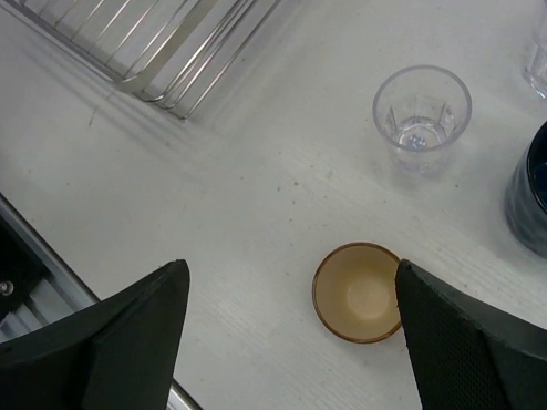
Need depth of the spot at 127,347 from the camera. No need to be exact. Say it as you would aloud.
Ninety-eight millimetres.
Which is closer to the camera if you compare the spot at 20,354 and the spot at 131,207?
The spot at 20,354.
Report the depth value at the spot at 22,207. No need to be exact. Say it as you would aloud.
Four hundred forty-four millimetres.
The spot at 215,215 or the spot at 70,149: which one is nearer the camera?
The spot at 215,215.
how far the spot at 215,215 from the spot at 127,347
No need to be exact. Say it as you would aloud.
Two hundred eighty-two millimetres.
